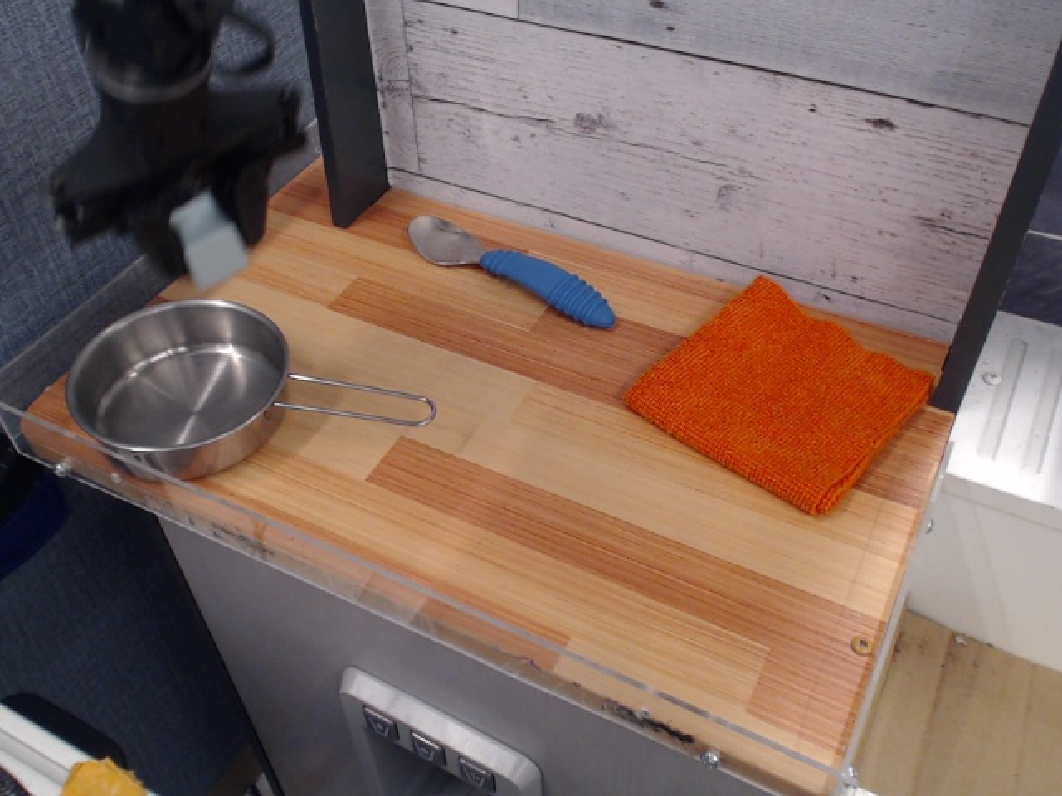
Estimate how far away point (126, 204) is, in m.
0.38
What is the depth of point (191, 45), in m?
0.33
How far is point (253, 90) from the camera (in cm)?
38.9
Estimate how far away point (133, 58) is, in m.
0.32
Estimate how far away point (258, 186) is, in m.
0.40
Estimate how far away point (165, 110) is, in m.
0.34
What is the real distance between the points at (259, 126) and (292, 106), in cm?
1.6
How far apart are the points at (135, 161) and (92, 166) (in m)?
0.01
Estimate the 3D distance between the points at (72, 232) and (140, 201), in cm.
2.7
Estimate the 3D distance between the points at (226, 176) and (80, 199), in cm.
5.9
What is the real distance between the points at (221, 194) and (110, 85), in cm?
10.3
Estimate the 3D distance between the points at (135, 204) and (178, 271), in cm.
4.4
